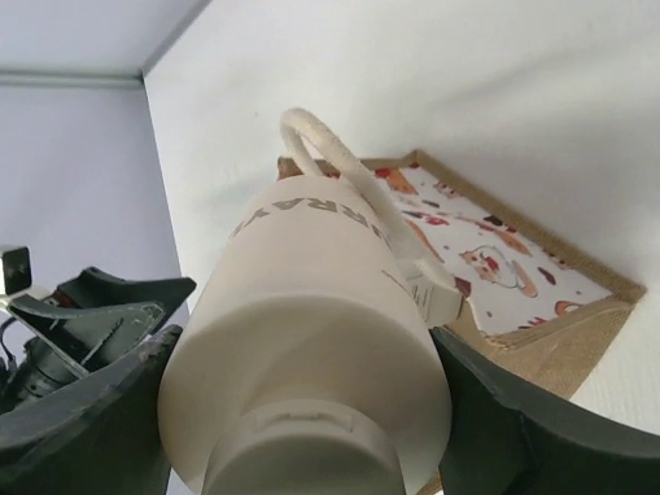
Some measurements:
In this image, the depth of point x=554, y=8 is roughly 0.356 metres.
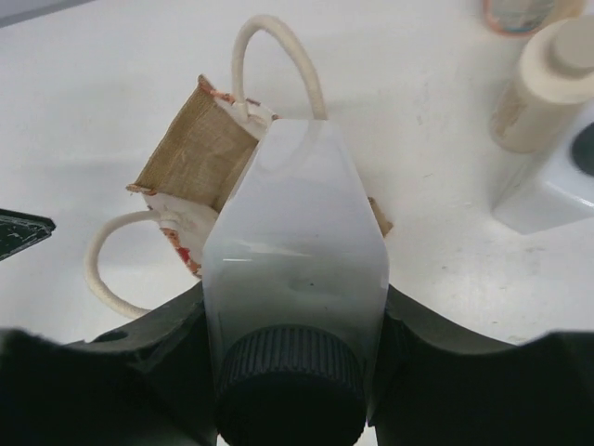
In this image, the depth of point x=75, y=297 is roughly 0.566 metres.
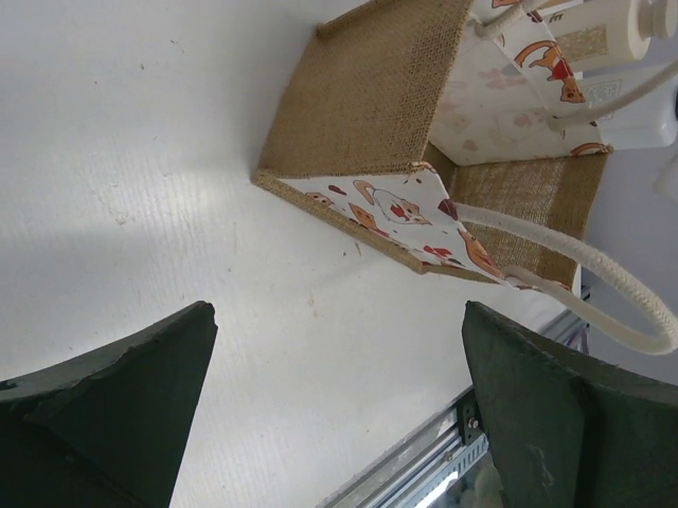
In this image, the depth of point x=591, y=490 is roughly 0.070 metres.
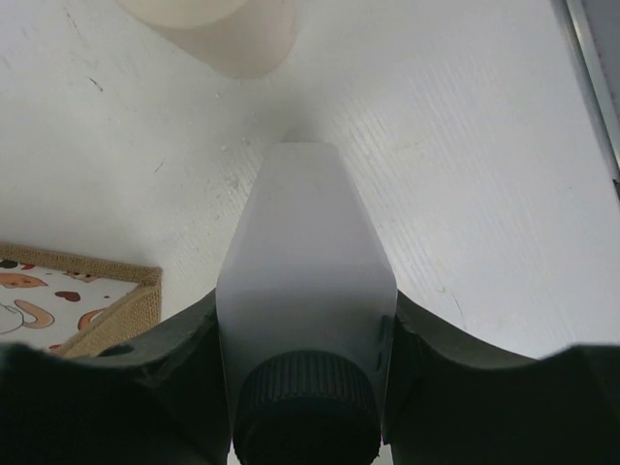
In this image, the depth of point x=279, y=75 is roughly 0.255 metres.
